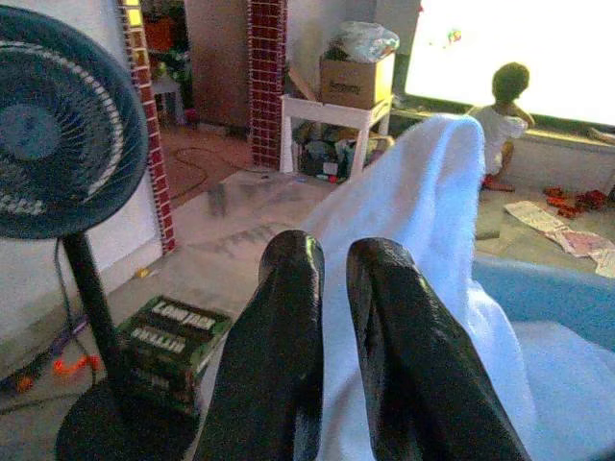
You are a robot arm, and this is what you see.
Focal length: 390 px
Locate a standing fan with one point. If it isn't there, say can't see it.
(x=57, y=125)
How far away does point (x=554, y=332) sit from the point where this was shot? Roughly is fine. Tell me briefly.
The distance from the camera to point (x=554, y=332) is 32 cm.
